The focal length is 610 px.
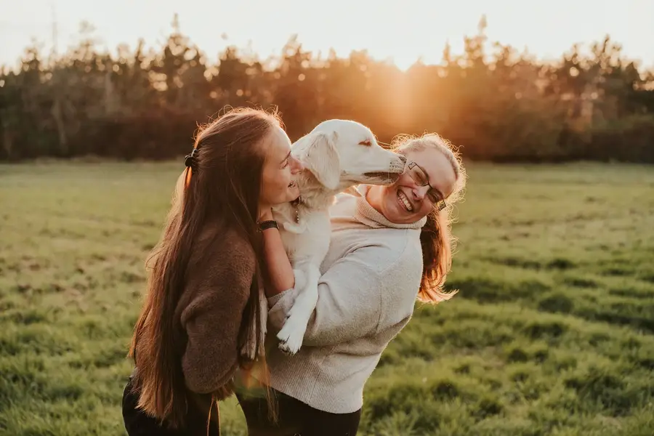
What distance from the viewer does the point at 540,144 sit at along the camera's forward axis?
3406 centimetres

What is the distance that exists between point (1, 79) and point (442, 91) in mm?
25845

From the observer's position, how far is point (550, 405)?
14.0ft

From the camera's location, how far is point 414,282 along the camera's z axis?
7.45 feet

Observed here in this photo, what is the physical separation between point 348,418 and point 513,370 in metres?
2.89

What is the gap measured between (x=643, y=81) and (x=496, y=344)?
43.6 m

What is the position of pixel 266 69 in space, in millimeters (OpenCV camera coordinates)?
(-3559, -8717, 35812)

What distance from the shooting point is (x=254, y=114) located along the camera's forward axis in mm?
2084

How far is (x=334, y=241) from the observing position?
2635mm

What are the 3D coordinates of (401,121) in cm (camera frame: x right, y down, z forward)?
(373, -483, 3061)

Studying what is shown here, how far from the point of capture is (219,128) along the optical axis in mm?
2035

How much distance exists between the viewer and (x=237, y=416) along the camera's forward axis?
3947 mm

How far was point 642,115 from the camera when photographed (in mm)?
37875

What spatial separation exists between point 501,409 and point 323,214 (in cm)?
234

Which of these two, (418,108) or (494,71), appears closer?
(418,108)

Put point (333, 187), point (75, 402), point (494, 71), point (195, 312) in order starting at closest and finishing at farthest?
point (195, 312), point (333, 187), point (75, 402), point (494, 71)

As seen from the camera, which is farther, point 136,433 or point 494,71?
point 494,71

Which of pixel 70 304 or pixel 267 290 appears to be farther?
pixel 70 304

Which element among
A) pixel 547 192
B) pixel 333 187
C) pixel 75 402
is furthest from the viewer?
pixel 547 192

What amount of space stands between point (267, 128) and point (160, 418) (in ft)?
3.47

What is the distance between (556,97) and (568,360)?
3879 cm

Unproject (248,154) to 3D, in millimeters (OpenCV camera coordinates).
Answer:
(-257, -209, 2010)

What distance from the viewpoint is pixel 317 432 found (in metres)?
2.28
